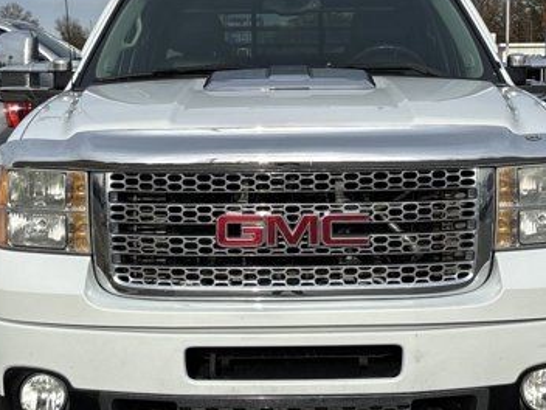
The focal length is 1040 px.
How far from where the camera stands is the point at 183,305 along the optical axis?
9.80 feet

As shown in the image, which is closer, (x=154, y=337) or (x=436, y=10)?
(x=154, y=337)

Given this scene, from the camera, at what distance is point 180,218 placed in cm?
301

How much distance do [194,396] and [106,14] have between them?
231cm

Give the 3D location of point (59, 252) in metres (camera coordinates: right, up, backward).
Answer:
(-0.63, -0.14, -3.09)

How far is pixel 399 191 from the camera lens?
3.00m

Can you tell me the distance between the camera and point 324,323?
2931mm

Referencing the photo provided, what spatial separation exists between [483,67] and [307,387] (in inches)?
78.5

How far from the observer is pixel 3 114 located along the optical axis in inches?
373

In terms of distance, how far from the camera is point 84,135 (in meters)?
3.13

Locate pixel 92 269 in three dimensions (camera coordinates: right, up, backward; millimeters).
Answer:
(-525, -186, -3055)

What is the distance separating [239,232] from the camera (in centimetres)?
299

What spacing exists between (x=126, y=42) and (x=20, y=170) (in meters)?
1.67

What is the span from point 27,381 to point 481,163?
1469 mm

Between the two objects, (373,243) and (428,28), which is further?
(428,28)

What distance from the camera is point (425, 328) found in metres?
2.94

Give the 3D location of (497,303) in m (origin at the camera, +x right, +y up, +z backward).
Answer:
(0.63, -0.28, -2.98)

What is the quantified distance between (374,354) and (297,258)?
0.35m

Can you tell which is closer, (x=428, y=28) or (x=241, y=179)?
(x=241, y=179)

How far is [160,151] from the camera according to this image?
2.97 m

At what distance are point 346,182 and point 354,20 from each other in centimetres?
190
